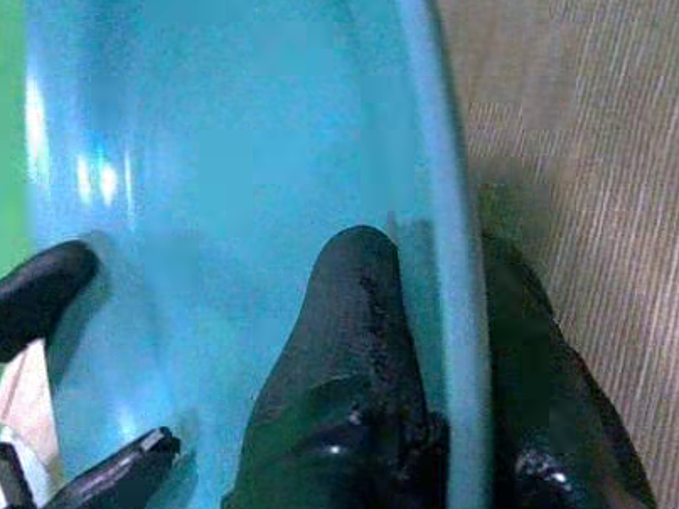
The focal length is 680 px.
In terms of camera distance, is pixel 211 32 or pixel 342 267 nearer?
pixel 342 267

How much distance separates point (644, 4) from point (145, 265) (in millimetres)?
158

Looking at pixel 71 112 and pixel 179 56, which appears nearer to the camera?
pixel 179 56

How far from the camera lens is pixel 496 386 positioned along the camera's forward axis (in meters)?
0.065

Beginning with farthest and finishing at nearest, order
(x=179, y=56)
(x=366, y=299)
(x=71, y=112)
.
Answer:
(x=71, y=112)
(x=179, y=56)
(x=366, y=299)

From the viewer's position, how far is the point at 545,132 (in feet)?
0.464

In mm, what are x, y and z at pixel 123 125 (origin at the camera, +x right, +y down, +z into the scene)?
(-67, -40, 211)

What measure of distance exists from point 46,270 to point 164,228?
57mm

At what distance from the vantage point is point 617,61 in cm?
13.4

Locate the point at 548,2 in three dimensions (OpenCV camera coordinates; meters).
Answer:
(0.048, -0.058, 0.151)

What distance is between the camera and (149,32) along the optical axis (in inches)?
7.01

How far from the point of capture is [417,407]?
64 mm

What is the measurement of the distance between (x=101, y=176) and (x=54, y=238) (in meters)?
0.033

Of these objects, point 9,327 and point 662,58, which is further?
point 9,327

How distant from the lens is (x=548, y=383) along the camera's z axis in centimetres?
6.4

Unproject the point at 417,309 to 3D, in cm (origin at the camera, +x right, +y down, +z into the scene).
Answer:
(0.8, 0.6, 7.4)

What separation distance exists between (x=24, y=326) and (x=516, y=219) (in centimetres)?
18.0

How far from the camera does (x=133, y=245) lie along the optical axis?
22.1 cm

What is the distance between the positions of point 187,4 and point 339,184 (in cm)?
6.7

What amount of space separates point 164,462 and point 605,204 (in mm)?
135

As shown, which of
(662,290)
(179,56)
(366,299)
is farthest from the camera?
(179,56)

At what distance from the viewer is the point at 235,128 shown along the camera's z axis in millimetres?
145

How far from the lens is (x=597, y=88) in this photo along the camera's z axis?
13.6 centimetres
